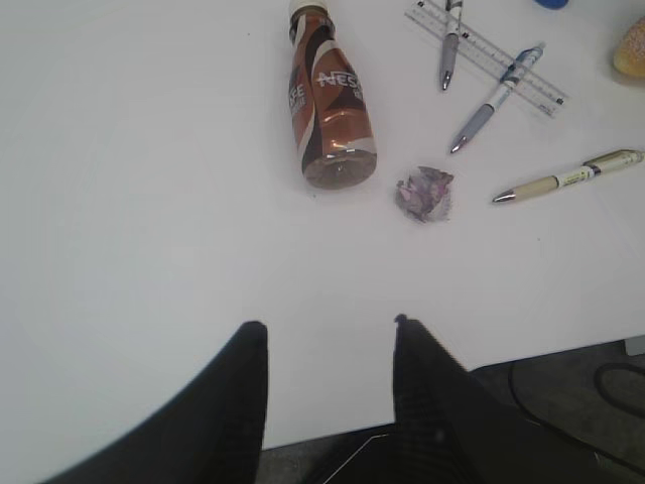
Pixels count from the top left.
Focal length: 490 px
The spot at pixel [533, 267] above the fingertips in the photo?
Yes.
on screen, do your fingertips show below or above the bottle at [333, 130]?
In the image, the fingertips are below the bottle at [333, 130].
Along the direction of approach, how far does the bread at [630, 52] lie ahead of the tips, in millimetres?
Estimated 351 millimetres.
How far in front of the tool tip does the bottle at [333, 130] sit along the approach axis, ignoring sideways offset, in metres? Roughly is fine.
Looks like 0.24 metres.
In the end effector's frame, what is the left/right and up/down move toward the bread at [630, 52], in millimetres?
Move the gripper 257 millimetres right and 57 millimetres up.
